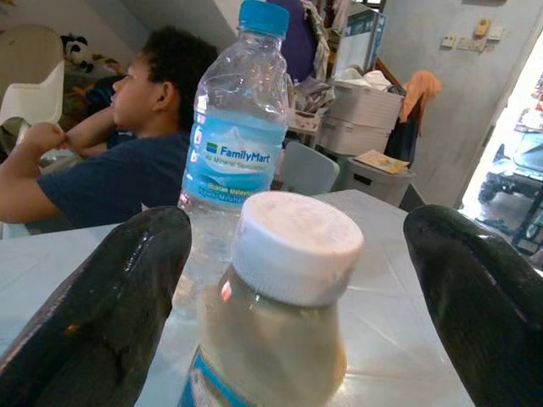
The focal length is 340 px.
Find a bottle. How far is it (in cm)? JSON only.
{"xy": [270, 351], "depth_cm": 9.6}
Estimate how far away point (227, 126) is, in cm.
19.6
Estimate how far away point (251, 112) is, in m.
0.196
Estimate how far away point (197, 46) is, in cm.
70.9
